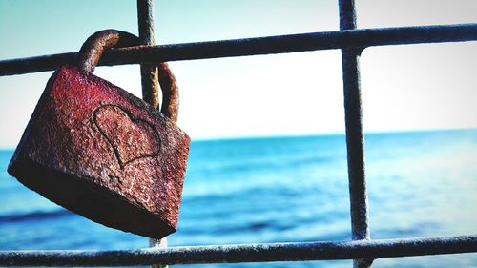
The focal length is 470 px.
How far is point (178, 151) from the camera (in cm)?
15.2
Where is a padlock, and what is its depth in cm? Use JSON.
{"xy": [105, 147], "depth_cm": 13.8}
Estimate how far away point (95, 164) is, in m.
0.132
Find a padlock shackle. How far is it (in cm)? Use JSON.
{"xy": [129, 40], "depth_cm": 15.9}
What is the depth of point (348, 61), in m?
0.147
